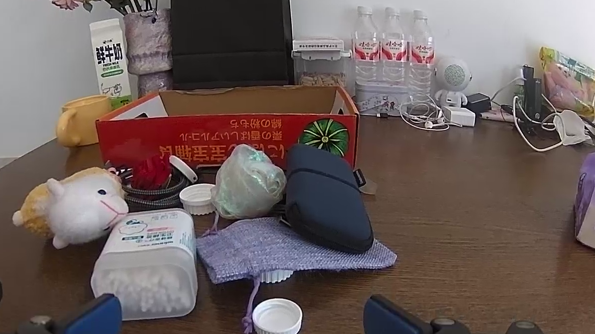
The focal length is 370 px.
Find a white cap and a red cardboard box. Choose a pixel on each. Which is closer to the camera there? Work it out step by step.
White cap: at (277, 317), depth ≈ 22.0 cm
Red cardboard box: at (199, 127), depth ≈ 43.1 cm
Depths: 22.0 < 43.1
Closer: white cap
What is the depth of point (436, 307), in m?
0.224
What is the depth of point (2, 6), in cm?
91.2
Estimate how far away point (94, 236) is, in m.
0.263
